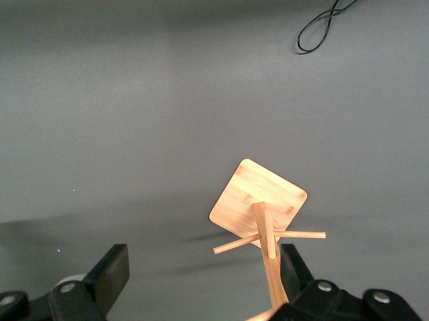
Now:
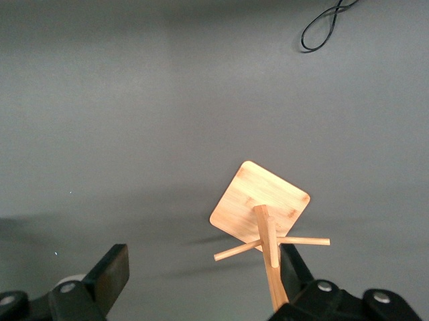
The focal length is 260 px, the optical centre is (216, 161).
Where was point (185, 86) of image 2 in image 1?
[185, 86]
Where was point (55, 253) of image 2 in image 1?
[58, 253]
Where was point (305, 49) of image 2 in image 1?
[302, 51]
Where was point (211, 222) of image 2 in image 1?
[211, 219]
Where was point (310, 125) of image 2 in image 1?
[307, 124]
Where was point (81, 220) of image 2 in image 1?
[83, 217]
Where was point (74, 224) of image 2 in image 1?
[76, 221]
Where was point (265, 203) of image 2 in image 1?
[263, 200]
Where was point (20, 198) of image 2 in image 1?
[24, 196]
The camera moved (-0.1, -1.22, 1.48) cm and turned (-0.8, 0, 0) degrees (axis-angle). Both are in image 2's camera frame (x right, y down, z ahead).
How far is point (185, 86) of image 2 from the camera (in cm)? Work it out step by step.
Match in image 1: (185, 86)
Lens distortion: small
Without the rotation = (185, 86) rotated by (0.8, 0, 0) degrees = (185, 82)
Shift in y = 82 − 86 = -4 px, too small to triangulate
Depth ≈ 51.7 cm
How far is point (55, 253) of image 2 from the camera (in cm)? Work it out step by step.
Match in image 1: (58, 253)
Lens distortion: small
Without the rotation = (58, 253) rotated by (0.8, 0, 0) degrees = (59, 249)
Shift in x = 59 − 55 = 4 px, too small to triangulate
Depth ≈ 60.7 cm
